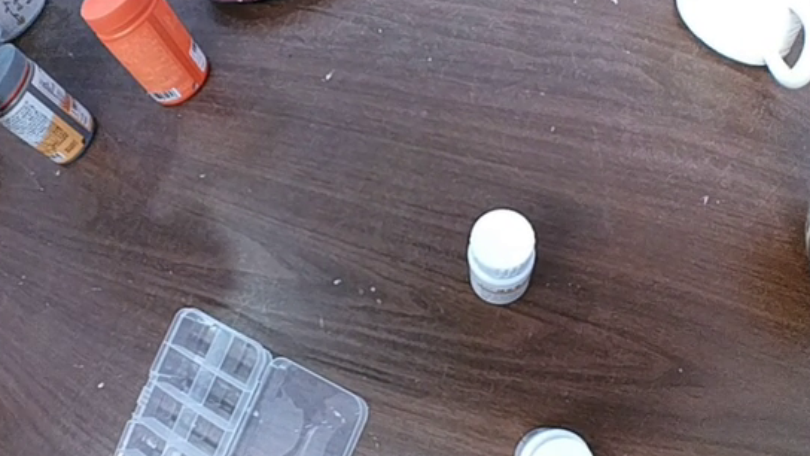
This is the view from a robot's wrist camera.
To fit around the cap at pixel <501, 237>, the fingers should spread 2.9 centimetres.
In this image, the depth of the bottle at pixel <127, 12> is roughly 26.6 centimetres.
Between the cap at pixel <501, 237> and the lid at pixel <249, 426>, the more distant from the lens is the lid.
In the real scene, the lid at pixel <249, 426> and the bottle at pixel <127, 12> are separated by 26.9 centimetres, point to point.
